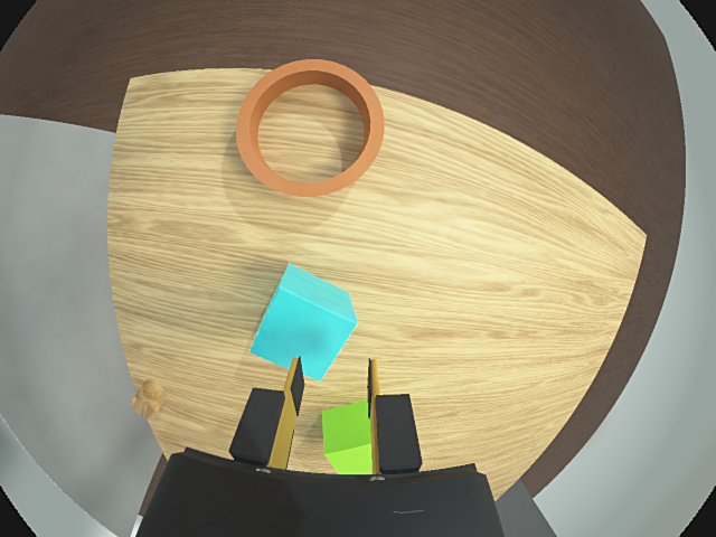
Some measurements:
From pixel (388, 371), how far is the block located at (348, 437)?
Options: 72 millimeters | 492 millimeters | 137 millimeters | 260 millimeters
72 millimeters
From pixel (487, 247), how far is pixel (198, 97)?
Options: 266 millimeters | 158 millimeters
266 millimeters
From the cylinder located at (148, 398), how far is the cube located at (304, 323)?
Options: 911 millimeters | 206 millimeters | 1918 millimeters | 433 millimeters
206 millimeters
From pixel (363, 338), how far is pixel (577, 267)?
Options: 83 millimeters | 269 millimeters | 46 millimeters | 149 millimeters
269 millimeters
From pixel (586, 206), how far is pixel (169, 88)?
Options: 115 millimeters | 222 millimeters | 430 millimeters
430 millimeters
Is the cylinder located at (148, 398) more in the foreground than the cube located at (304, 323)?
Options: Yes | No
No
